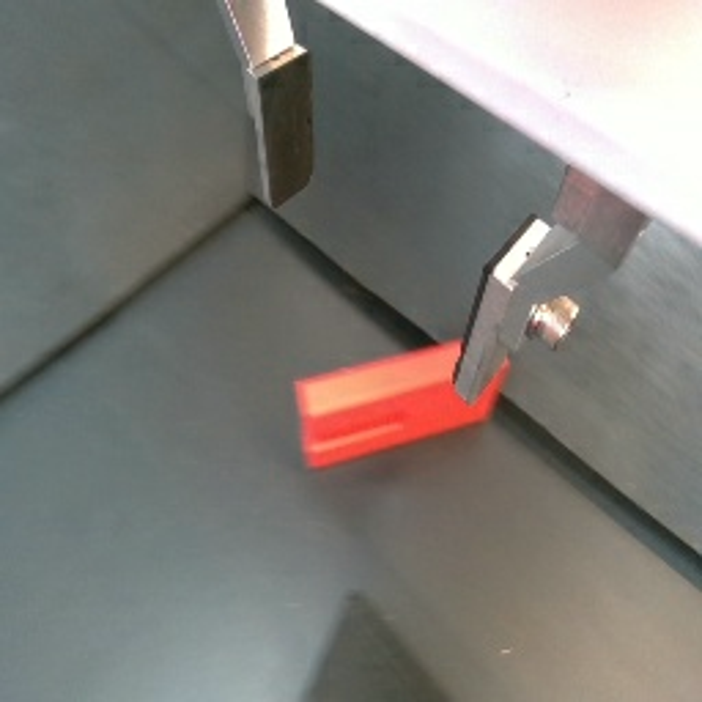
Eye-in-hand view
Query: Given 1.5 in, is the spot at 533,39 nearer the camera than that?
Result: No.
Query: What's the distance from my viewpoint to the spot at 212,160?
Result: 30.5 cm or so.
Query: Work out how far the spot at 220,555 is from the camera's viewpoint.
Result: Roughly 20.2 cm.
